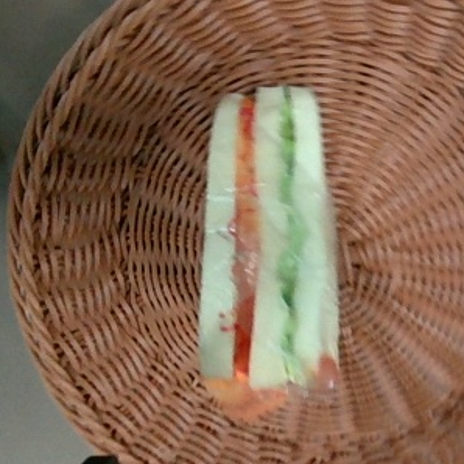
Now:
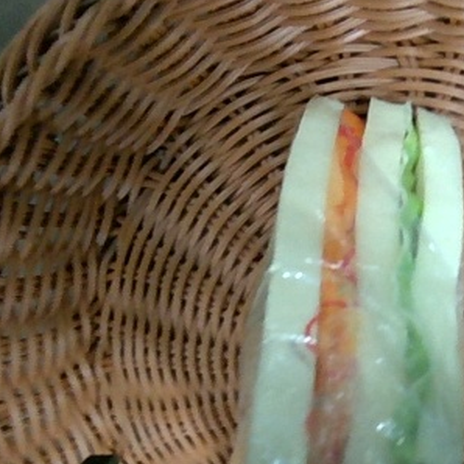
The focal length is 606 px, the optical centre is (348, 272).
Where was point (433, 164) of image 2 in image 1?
[299, 119]
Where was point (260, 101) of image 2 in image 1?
[196, 105]
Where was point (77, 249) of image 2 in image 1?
[103, 227]
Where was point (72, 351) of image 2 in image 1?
[114, 294]
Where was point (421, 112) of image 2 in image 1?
[291, 88]
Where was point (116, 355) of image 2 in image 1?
[143, 293]
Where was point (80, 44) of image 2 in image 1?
[75, 95]
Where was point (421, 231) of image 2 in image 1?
[294, 159]
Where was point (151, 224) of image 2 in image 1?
[146, 201]
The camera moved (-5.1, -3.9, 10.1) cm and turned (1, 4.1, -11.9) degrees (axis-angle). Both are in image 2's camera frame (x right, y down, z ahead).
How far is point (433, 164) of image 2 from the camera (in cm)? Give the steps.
In image 1: (299, 119)
Lens distortion: small
With the camera's turn undone = (299, 119) rotated by (-1, -4.1, 11.9) degrees = (287, 118)
Parallax in x = 287 - 433 = -146 px
Pixels from centre = 287 - 348 = -61 px
Depth = (focal length × move right - pixels from centre × move ahead) / parallax = (606 × (-5.1) - (-61) × 10.1) / (-146) = (-3090.6 - (-616.1)) / (-146) = -2474.5 / (-146) = 16.9 cm
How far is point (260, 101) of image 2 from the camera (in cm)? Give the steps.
In image 1: (196, 105)
Lens distortion: small
With the camera's turn undone = (196, 105) rotated by (-1, -4.1, 11.9) degrees = (188, 81)
Parallax in x = 188 - 260 = -72 px
Pixels from centre = 188 - 348 = -160 px
Depth = (focal length × move right - pixels from centre × move ahead) / parallax = (606 × (-5.1) - (-160) × 10.1) / (-72) = (-3090.6 - (-1616)) / (-72) = -1474.6 / (-72) = 20.5 cm
